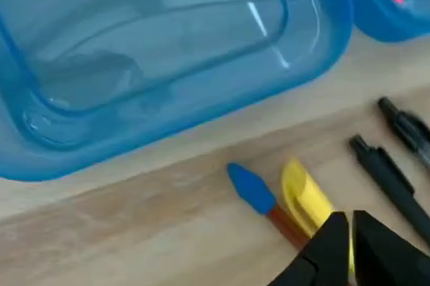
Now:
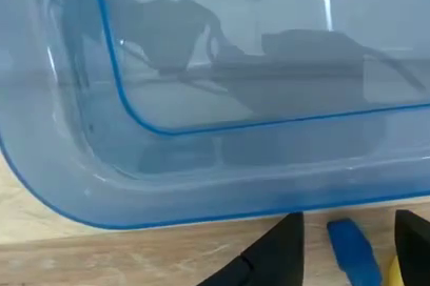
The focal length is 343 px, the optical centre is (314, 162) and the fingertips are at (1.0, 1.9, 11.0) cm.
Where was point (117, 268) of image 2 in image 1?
[69, 228]
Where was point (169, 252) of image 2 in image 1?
[105, 207]
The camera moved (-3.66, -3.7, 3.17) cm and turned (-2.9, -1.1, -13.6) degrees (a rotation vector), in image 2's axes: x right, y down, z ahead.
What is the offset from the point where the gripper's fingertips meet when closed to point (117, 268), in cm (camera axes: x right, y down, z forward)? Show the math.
In image 1: (69, 228)
Lens distortion: small
Corrected for the turn = (69, 228) rotated by (2.9, 1.1, 13.6) degrees = (73, 152)
Disparity in y = 152 - 268 = -116 px
Pixels from centre = 152 - 162 = -10 px
Depth = (focal length * move down - pixels from centre * move ahead) / disparity = (343 * (-3.7) - (-10) * 3.17) / (-116) = (-1269.1 - (-31.7)) / (-116) = -1237.4 / (-116) = 10.7 cm
Right of the camera = (x - centre x) * depth / focal length = (117 - 314) * 10.7 / 343 = -6.1 cm
Down from the camera = (y - centre y) * depth / focal length = (268 - 162) * 10.7 / 343 = 3.3 cm
From the fingertips = (right, down, depth) - fingertips = (-6.1, 3.3, 10.7) - (1.0, 1.9, 11.0) = (-7.1, 1.4, -0.3) cm
Would the fingertips close on that exact spot? no
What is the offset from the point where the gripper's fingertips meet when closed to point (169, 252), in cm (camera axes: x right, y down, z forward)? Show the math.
In image 1: (105, 207)
Lens distortion: small
Corrected for the turn = (105, 207) rotated by (2.9, 1.1, 13.6) degrees = (112, 140)
Disparity in y = 140 - 252 = -112 px
Pixels from centre = 140 - 162 = -22 px
Depth = (focal length * move down - pixels from centre * move ahead) / disparity = (343 * (-3.7) - (-22) * 3.17) / (-112) = (-1269.1 - (-69.74)) / (-112) = -1199.36 / (-112) = 10.7 cm
Right of the camera = (x - centre x) * depth / focal length = (169 - 314) * 10.7 / 343 = -4.5 cm
Down from the camera = (y - centre y) * depth / focal length = (252 - 162) * 10.7 / 343 = 2.8 cm
From the fingertips = (right, down, depth) - fingertips = (-4.5, 2.8, 10.7) - (1.0, 1.9, 11.0) = (-5.5, 0.9, -0.3) cm
Would the fingertips close on that exact spot? no
